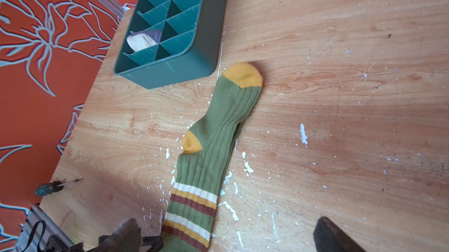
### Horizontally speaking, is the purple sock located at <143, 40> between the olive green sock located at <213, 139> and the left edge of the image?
yes

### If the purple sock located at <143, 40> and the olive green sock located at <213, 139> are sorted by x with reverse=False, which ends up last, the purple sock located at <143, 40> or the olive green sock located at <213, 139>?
the olive green sock

